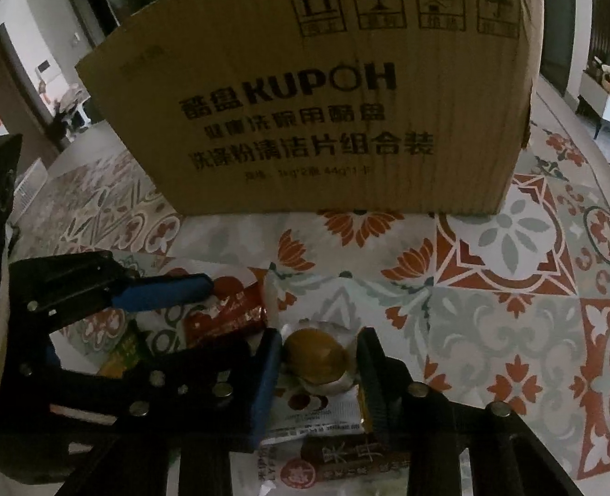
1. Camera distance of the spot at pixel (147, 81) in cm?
Around 11.0 centimetres.
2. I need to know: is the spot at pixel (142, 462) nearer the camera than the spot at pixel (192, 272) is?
yes
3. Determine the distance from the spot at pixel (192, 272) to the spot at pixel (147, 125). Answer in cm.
The distance is about 9.9 centimetres.
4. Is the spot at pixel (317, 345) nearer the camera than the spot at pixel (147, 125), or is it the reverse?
The spot at pixel (317, 345) is closer to the camera.
